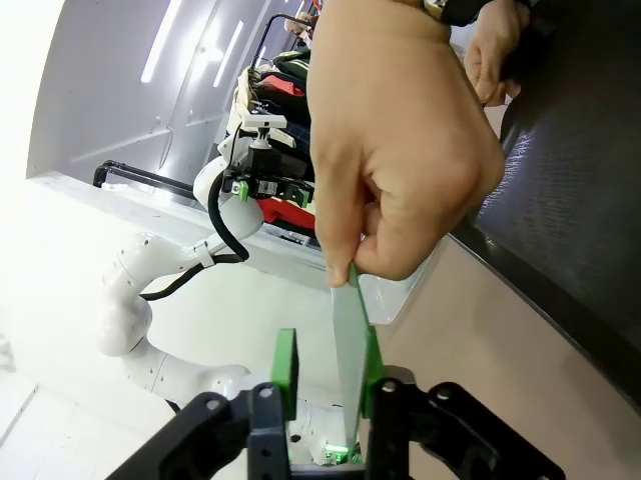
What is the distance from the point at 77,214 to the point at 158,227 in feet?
1.578

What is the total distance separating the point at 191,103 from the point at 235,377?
3.873m

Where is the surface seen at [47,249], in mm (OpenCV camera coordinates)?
(-1585, 6, 1681)

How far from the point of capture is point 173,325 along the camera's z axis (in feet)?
6.132

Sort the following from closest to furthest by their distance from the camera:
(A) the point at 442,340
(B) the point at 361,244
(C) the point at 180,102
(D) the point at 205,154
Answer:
1. (B) the point at 361,244
2. (A) the point at 442,340
3. (C) the point at 180,102
4. (D) the point at 205,154

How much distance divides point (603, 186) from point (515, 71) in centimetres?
18.2

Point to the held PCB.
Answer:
(350, 341)

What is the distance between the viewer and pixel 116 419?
89.60 inches

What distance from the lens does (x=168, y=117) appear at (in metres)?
3.403

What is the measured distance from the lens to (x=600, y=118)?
8.37 inches

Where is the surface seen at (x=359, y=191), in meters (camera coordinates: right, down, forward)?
(0.017, -0.026, 0.162)

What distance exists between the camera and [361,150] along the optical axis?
5.80 inches

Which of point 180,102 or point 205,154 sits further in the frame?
point 205,154

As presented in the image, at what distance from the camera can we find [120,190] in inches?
74.37

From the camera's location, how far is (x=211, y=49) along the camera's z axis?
361.0 cm

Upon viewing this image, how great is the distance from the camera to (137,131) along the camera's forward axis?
2.838 meters

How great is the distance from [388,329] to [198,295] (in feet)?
4.590

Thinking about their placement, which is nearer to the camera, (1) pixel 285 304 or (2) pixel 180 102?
(1) pixel 285 304
